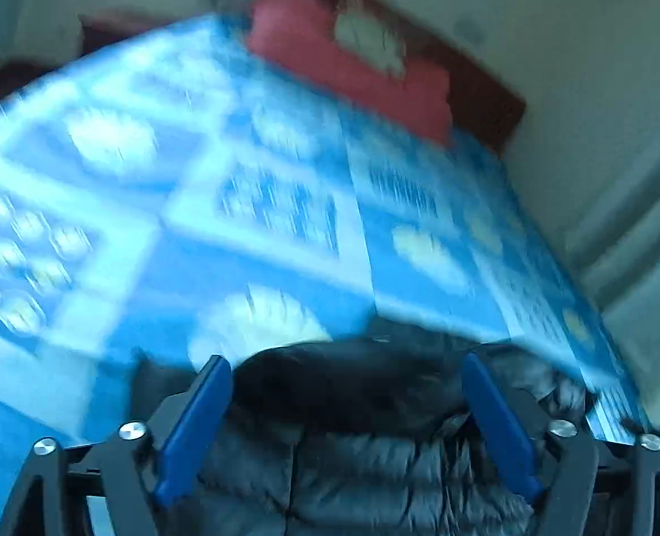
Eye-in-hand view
Less than 90 centimeters between the lens and pixel x=425, y=63? Nope.
Next: pixel x=142, y=443 or pixel x=496, y=199, which is closer to the camera? Pixel x=142, y=443.
Please tell me the depth of pixel x=103, y=382 as seen from the camera. (Unit: cm) 19.2 centimeters.
How far away does pixel x=563, y=204 sit from the point where this was shot? (Unit: cm) 106.5 centimeters.
In this image, which is closer: pixel x=144, y=138 or pixel x=193, y=94? Pixel x=144, y=138.
Work out how far pixel x=496, y=199 is from pixel x=425, y=63. (Unit: cm) 66.4 centimeters.
